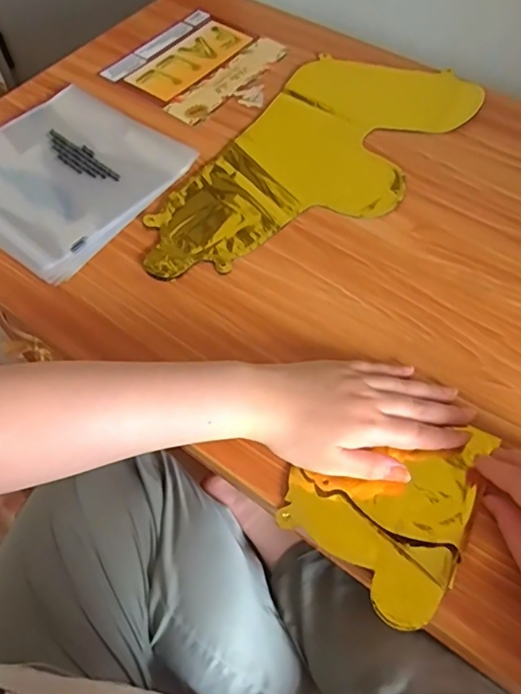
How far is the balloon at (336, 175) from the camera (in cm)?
56.1
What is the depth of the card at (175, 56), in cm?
67.7
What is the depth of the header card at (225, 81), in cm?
64.8
